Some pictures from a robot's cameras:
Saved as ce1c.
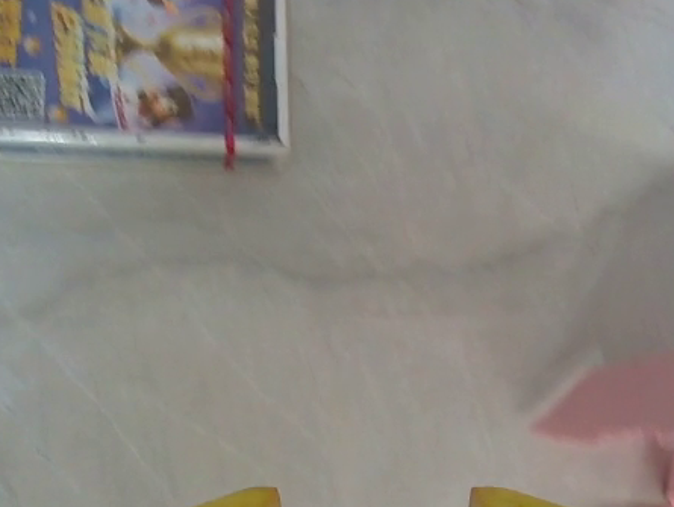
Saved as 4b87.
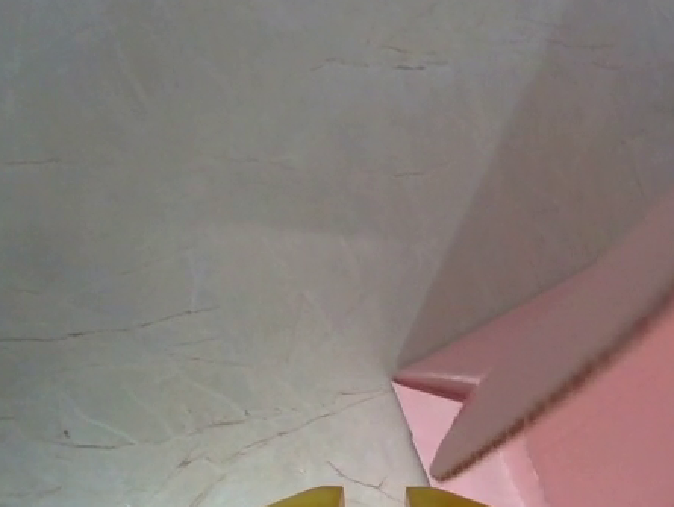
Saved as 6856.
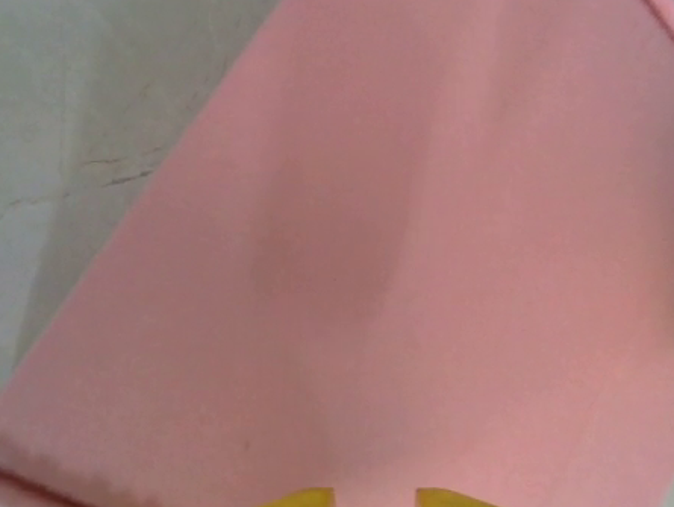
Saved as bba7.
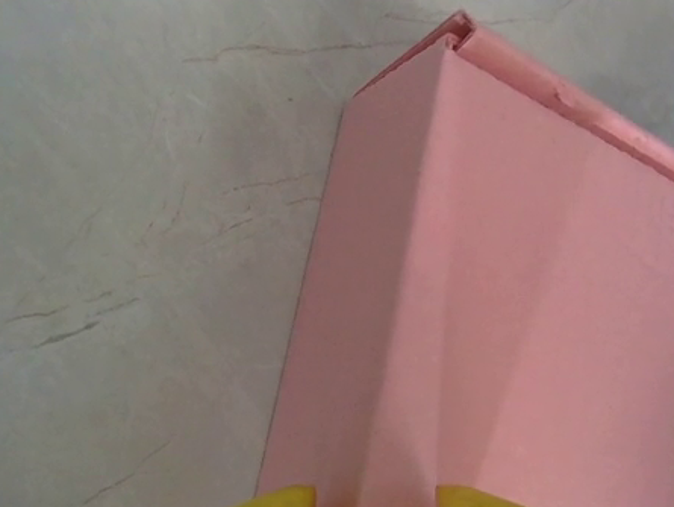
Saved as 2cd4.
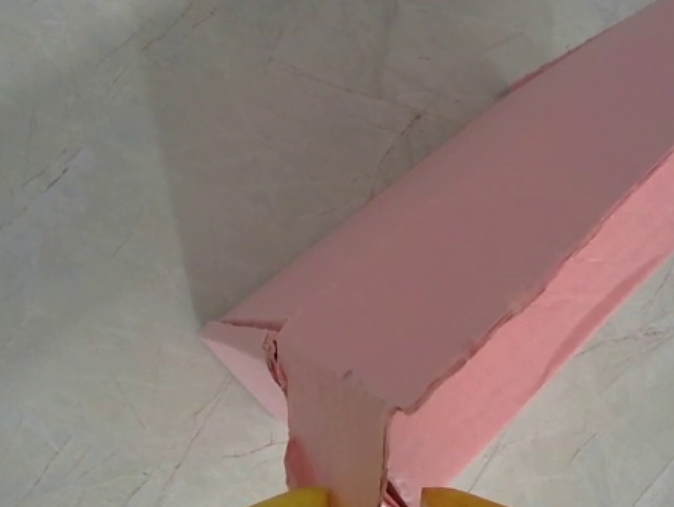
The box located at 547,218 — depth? ~3.5 in
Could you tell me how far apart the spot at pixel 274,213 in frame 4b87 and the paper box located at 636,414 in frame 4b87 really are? ~5.2 in
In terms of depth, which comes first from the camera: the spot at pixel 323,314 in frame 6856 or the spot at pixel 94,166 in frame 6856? The spot at pixel 323,314 in frame 6856
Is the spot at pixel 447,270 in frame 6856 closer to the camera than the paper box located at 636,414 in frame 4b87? Yes
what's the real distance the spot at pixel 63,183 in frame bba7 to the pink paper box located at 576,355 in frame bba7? ~3.9 in
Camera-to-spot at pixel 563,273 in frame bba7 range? ~4.5 in
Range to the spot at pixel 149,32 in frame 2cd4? ~7.9 in
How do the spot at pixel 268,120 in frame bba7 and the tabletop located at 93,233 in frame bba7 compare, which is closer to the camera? The tabletop located at 93,233 in frame bba7
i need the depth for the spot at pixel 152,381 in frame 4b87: ~5.0 in
